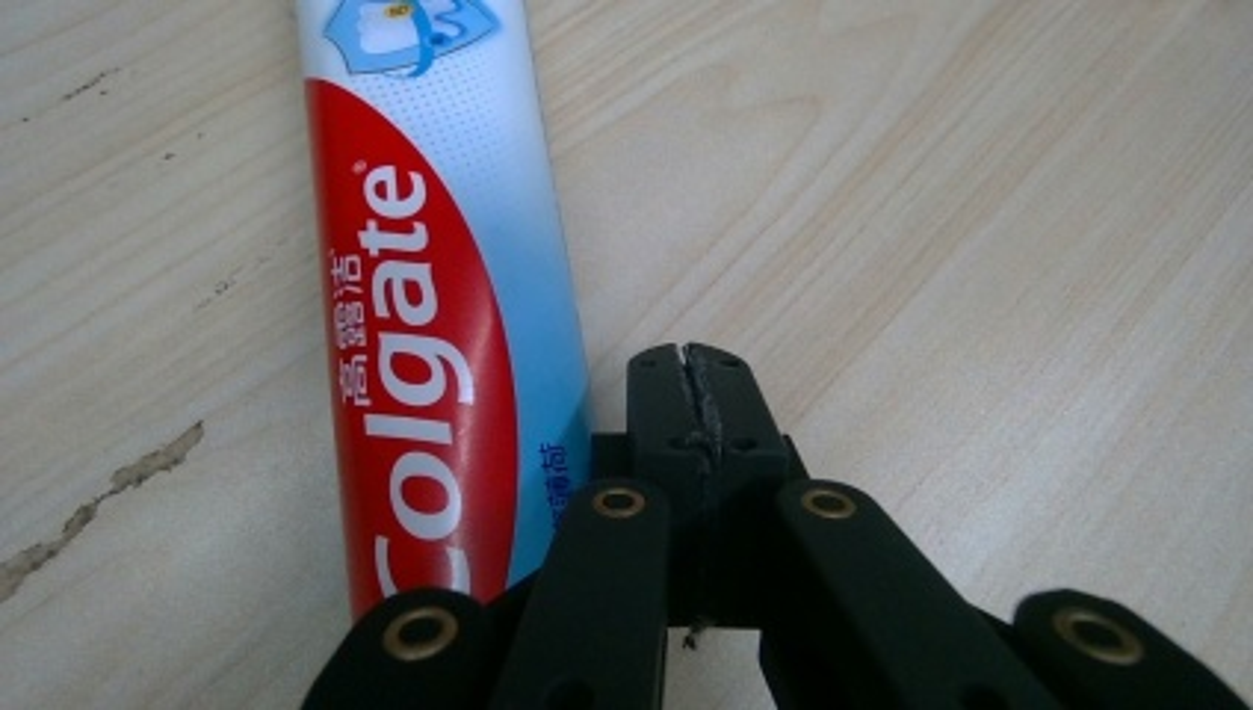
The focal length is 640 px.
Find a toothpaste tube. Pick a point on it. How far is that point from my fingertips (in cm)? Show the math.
Where the fingertips would meet: pixel (681, 398), depth ≈ 11.4 cm
Toothpaste tube: pixel (459, 368), depth ≈ 10.4 cm
Forward = object depth - fingertip depth = 10.4 - 11.4 = -1.0 cm
Right of the fingertips ≈ -3.7 cm
Down from the fingertips ≈ -0.5 cm
Straight-line distance = sqrt(forward^2 + right^2 + down^2) = sqrt((-1.0)^2 + (-3.7)^2 + (-0.5)^2) = 3.9 cm
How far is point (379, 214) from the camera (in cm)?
10.8
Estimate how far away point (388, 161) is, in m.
0.110
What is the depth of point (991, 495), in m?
0.127
